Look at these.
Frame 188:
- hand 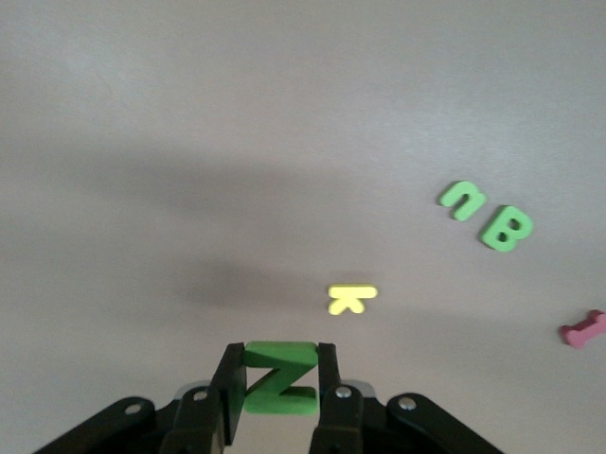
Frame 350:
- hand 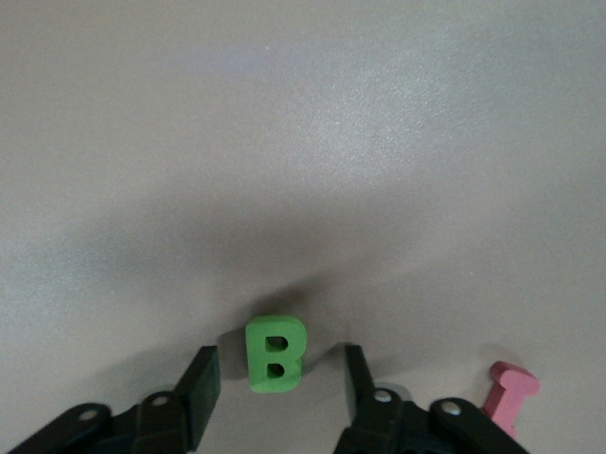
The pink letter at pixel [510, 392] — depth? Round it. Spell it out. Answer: Fifteen centimetres.
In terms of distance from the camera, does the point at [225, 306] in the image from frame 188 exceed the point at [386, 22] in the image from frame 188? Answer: Yes.
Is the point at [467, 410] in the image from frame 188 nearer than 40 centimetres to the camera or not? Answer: Yes.
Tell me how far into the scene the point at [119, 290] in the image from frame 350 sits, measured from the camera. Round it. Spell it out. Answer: Sixteen centimetres.
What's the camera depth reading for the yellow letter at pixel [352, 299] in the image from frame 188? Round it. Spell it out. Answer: Twenty-seven centimetres.
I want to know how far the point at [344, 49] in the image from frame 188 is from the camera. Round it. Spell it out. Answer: Twenty-five centimetres.
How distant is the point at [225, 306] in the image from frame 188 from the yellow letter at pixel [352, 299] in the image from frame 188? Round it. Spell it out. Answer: Ten centimetres.
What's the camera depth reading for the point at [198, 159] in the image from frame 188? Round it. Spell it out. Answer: Twenty-seven centimetres.
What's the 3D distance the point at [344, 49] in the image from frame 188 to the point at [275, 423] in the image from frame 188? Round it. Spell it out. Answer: Twenty-nine centimetres.
